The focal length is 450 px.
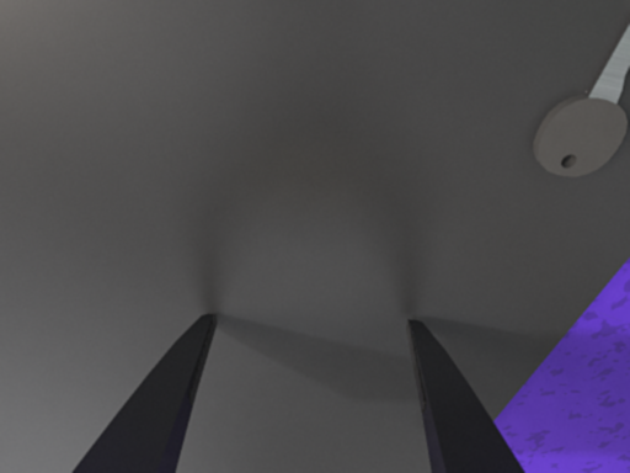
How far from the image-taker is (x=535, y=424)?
20.1cm

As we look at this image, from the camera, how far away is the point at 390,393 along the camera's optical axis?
0.185 meters

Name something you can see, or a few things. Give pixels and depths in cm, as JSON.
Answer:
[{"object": "key", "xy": [588, 118], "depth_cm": 11.5}]

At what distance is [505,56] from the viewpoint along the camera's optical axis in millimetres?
110

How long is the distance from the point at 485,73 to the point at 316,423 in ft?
0.506

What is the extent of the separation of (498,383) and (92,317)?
15.8 cm

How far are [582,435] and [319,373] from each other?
130mm

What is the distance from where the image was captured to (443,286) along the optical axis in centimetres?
15.2

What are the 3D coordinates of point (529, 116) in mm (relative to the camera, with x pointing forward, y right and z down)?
(118, 56, -32)

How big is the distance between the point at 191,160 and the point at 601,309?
0.149m

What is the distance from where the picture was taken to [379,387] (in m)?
0.182

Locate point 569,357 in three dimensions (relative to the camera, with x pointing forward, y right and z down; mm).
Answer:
(176, 99, 47)

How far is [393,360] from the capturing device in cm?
17.3

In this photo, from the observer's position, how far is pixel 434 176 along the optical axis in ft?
0.421

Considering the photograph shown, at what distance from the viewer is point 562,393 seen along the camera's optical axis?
189 mm
